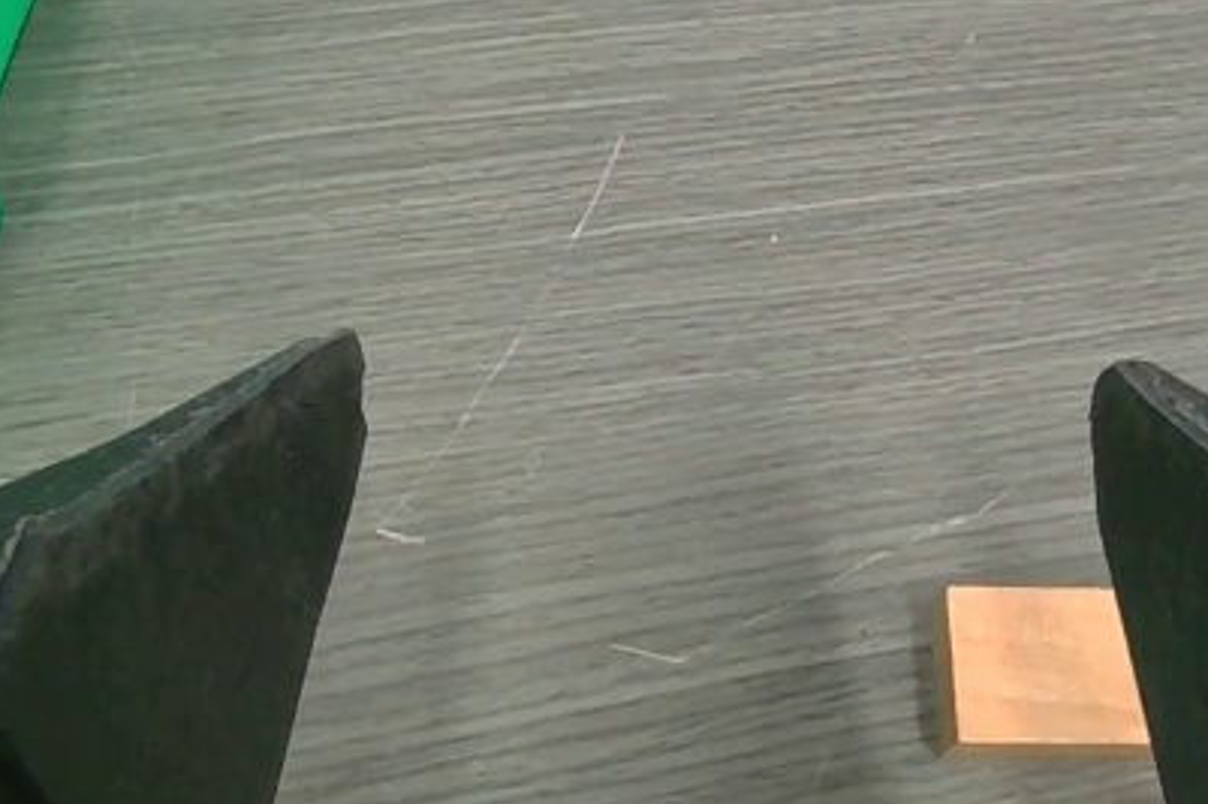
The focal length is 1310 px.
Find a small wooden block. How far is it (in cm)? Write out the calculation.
Position in the image: (1034, 645)
Edge pixels: (1042, 749), (1045, 587)
Size in the image = √((1045 - 1042)² + (749 - 587)²) = 162 px
Real size ≈ 2.5 cm
Depth = focal length × real size / size in the image = 1310 × 2.5 / 162 = 20.2 cm
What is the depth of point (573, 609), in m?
0.219
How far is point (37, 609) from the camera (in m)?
0.082
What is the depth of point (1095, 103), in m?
0.295
